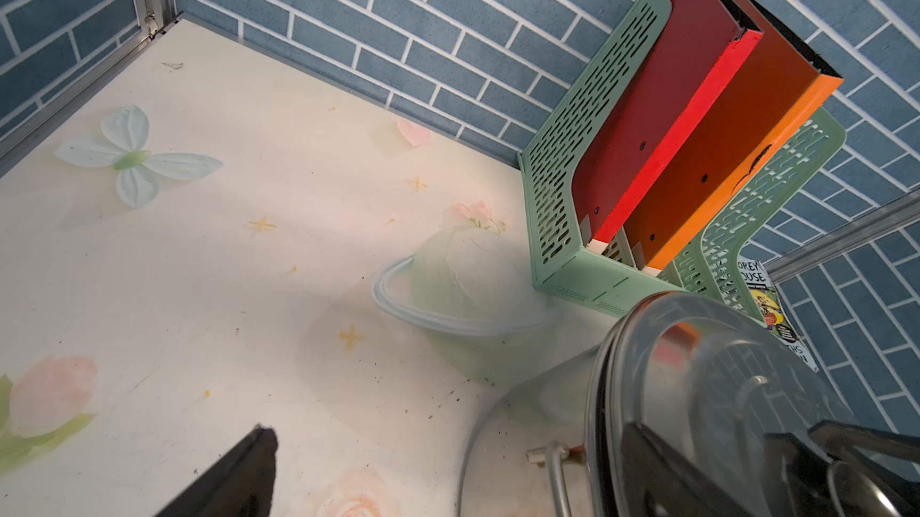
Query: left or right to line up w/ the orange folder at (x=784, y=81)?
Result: It's right for the orange folder at (x=784, y=81).
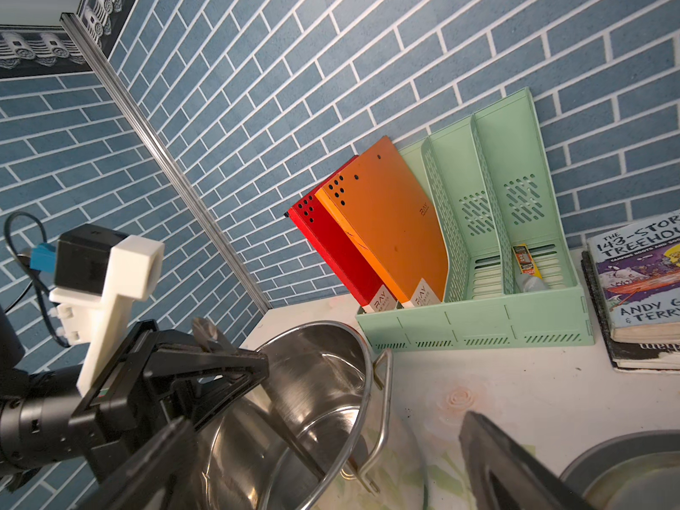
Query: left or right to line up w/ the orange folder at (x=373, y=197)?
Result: It's right for the orange folder at (x=373, y=197).
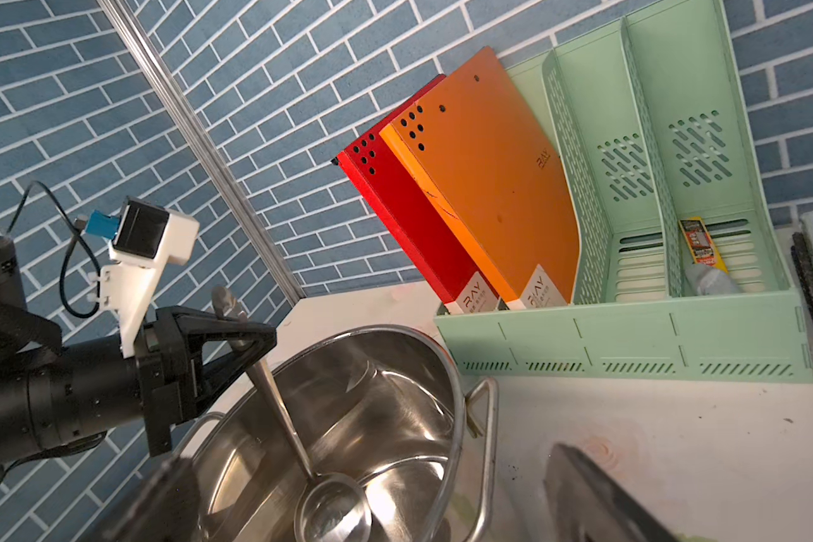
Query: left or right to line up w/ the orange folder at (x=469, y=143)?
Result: It's right for the orange folder at (x=469, y=143).
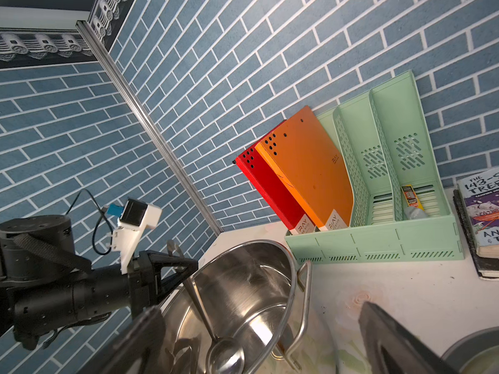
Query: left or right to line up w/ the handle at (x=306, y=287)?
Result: It's right for the handle at (x=306, y=287).
